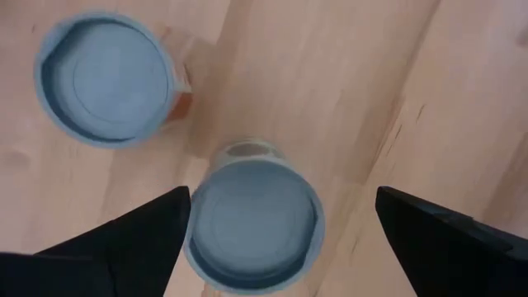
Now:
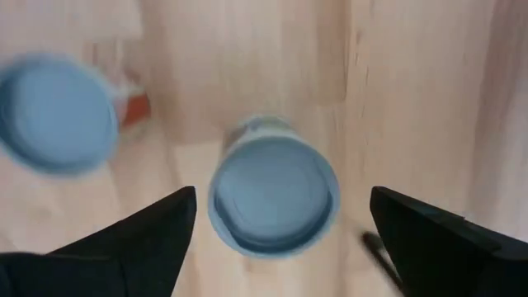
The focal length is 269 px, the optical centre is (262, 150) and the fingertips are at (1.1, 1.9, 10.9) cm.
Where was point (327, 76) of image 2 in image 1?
[358, 155]
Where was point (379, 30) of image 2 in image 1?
[416, 135]
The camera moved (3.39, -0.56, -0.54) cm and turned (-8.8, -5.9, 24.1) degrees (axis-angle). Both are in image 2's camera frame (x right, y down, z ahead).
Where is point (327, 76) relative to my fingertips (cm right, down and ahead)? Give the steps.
Match in image 1: (358, 155)
Lens distortion: small
Without the rotation = (358, 155) rotated by (8.8, 5.9, -24.1) degrees = (376, 66)
Disparity in x = 376 - 327 = 49 px
Pixels from centre = 376 - 262 = 114 px
Depth = (focal length · move right - pixels from centre · move ahead) / disparity = (269 · 3.39 - 114 · (-0.54)) / 49 = (911.91 - (-61.56)) / 49 = 973.47 / 49 = 19.9 cm
Right of the camera = (x - centre x) · depth / focal length = (327 - 262) · 19.9 / 269 = 4.8 cm
Down from the camera = (y - centre y) · depth / focal length = (76 - 150) · 19.9 / 269 = -5.5 cm
From the fingertips = (right, down, depth) - fingertips = (4.8, -5.5, 19.9) - (1.1, 1.9, 10.9) = (3.7, -7.4, 9.0) cm
Between the fingers? no
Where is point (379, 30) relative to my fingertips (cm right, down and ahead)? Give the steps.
Match in image 1: (416, 135)
Lens distortion: small
Without the rotation = (416, 135) rotated by (8.8, 5.9, -24.1) degrees = (430, 16)
Disparity in x = 430 - 379 = 51 px
Pixels from centre = 430 - 262 = 168 px
Depth = (focal length · move right - pixels from centre · move ahead) / disparity = (269 · 3.39 - 168 · (-0.54)) / 51 = (911.91 - (-90.72)) / 51 = 1002.63 / 51 = 19.7 cm
Right of the camera ≈ 8.6 cm
Down from the camera ≈ -8.9 cm
From the fingertips = (right, down, depth) - fingertips = (8.6, -8.9, 19.7) - (1.1, 1.9, 10.9) = (7.5, -10.8, 8.8) cm
Between the fingers? no
